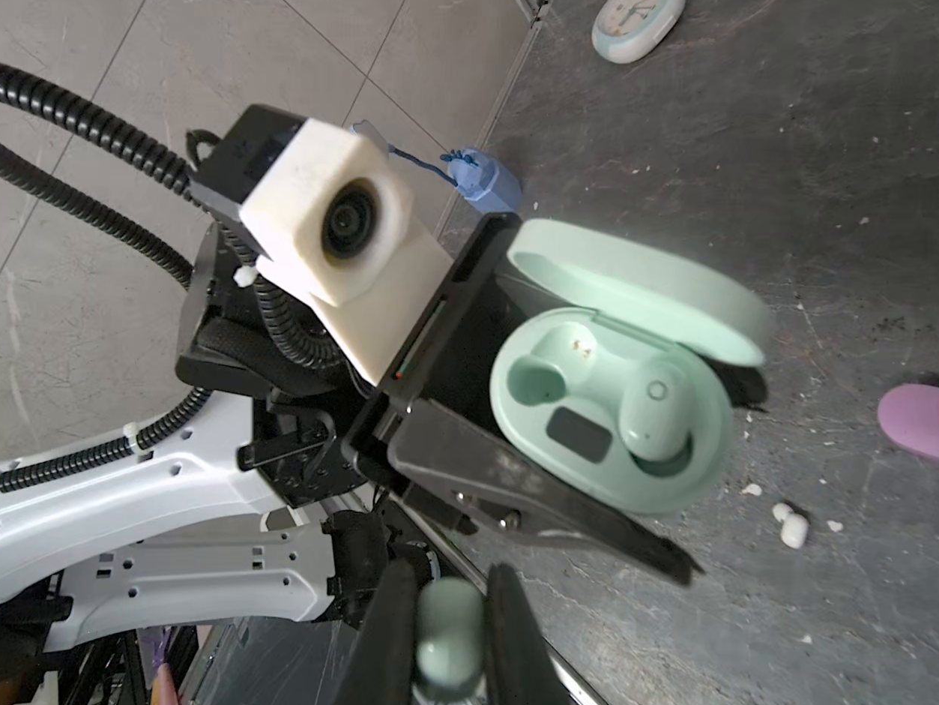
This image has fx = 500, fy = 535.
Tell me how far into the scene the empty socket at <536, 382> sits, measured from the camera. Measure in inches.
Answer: about 5.3 inches
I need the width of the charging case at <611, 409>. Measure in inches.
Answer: about 2.2 inches
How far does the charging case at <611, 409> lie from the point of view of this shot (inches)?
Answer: about 4.7 inches
